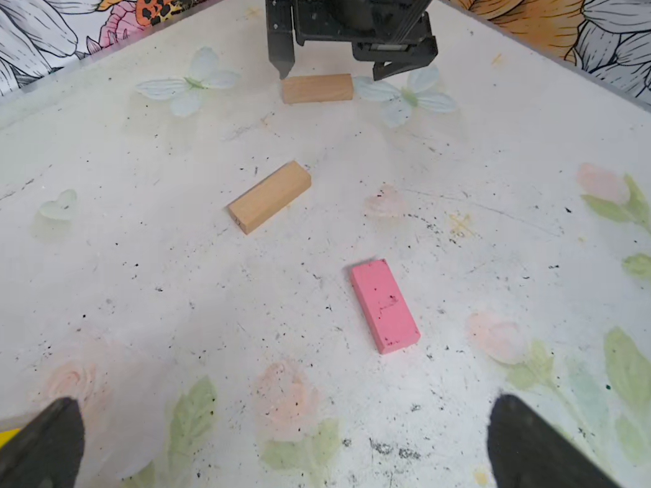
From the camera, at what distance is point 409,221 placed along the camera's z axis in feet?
1.225

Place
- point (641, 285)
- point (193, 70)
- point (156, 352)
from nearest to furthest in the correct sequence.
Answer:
point (156, 352), point (641, 285), point (193, 70)

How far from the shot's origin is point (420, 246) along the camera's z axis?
1.189 feet

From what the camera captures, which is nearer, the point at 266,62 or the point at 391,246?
the point at 391,246

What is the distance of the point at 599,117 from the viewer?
0.445 m

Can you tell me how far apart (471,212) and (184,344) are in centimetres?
26.0

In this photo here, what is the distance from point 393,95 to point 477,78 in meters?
0.100

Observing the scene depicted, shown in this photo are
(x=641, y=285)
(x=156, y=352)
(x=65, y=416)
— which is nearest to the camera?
(x=65, y=416)

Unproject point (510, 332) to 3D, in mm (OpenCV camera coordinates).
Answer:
(133, 58, 333)

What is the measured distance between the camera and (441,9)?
0.532m

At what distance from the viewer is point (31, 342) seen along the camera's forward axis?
308 millimetres

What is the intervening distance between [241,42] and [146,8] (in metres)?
0.146

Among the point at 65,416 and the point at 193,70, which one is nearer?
the point at 65,416

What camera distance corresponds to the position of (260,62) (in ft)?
1.543

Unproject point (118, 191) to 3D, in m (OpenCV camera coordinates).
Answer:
(-0.195, -0.047, 0.374)

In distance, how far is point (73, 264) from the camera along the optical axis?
338 mm

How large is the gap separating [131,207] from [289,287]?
162 mm

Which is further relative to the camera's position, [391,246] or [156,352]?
[391,246]

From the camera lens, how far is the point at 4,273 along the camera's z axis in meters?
0.331

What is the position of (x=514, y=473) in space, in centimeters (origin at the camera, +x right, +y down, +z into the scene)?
(3.9, 4.4, 9.8)

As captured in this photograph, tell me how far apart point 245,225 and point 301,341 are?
0.099 m

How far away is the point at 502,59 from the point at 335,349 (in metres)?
0.374

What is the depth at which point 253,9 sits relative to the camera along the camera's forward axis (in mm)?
523
